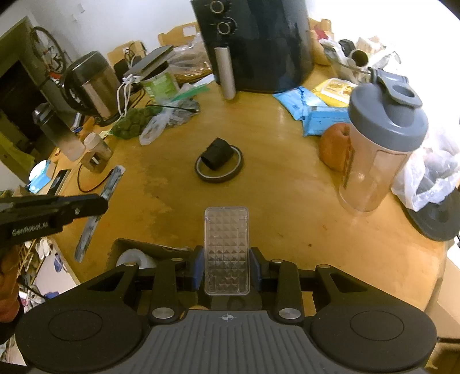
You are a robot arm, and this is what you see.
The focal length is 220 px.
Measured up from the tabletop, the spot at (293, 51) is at 0.106 m.
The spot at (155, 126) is 0.021 m above the tabletop.
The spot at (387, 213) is 0.000 m above the tabletop.
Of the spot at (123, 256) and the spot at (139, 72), the spot at (123, 256) is lower.
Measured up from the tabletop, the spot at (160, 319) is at 0.232 m.
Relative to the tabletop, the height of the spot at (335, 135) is 0.061 m.
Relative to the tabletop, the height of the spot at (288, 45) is 0.124 m.
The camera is 0.287 m above the tabletop.
